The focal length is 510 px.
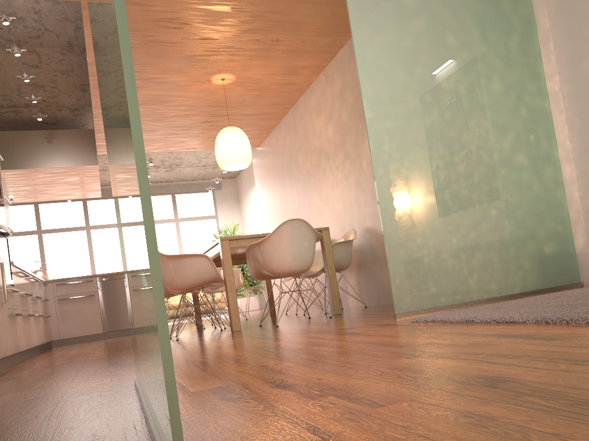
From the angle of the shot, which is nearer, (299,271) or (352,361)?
(352,361)

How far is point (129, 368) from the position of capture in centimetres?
242

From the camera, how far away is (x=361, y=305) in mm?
5725

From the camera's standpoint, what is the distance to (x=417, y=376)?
124 centimetres

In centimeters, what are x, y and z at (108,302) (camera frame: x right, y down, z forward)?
(-255, 112, 686)

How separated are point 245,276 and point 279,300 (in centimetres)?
765

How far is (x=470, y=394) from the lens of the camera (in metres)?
0.98

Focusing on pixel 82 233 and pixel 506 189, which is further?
pixel 82 233

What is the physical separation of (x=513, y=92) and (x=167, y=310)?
8.17 m

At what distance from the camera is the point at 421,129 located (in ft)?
11.4

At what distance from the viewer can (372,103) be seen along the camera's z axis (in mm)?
3369

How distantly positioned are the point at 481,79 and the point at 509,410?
10.8 ft

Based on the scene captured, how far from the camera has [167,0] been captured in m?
4.38

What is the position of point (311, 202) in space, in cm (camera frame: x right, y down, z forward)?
(23, -24, 683)

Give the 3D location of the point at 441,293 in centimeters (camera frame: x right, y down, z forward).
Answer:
(96, 48, 329)

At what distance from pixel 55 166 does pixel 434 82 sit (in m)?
6.09

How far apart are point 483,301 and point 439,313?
0.72 metres

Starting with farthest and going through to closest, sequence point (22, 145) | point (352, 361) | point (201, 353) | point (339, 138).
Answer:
point (22, 145), point (339, 138), point (201, 353), point (352, 361)

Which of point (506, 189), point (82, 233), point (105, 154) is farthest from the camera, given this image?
point (82, 233)

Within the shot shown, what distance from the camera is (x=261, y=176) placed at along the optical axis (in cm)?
881

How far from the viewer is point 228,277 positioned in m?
4.30

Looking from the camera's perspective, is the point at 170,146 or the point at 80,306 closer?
the point at 80,306

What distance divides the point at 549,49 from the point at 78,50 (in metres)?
4.94
